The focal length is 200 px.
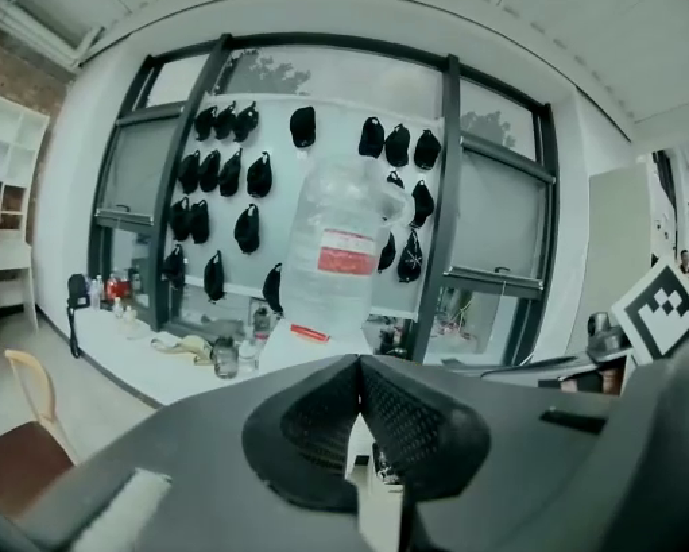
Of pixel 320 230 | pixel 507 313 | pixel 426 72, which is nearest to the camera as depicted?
pixel 320 230

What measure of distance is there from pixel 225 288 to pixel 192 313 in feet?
1.305

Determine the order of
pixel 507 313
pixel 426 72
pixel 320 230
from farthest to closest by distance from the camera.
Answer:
1. pixel 507 313
2. pixel 426 72
3. pixel 320 230

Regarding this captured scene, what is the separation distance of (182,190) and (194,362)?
1.029 m

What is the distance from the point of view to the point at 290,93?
989 mm

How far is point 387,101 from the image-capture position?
0.993m

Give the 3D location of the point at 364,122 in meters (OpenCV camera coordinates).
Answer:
(0.113, -0.906, 1.005)

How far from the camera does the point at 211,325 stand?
4.148 feet

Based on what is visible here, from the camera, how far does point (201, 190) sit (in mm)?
1064

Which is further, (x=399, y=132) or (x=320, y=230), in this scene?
(x=399, y=132)

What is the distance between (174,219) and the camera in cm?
102.3

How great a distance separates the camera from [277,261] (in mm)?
1133

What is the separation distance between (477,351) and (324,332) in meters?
1.339

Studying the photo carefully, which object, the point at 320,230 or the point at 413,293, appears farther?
the point at 413,293

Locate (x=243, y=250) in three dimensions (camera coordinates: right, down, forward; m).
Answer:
(-0.575, -0.138, 1.091)

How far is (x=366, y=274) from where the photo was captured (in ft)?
1.749

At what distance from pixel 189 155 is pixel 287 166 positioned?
0.671 m

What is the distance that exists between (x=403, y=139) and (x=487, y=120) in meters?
0.732

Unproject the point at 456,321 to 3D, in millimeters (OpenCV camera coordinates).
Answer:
(736, 316, 1239)

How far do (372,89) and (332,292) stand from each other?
52.03 inches

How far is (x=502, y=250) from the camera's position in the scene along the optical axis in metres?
1.086

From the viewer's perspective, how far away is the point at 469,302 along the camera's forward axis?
48.02 inches
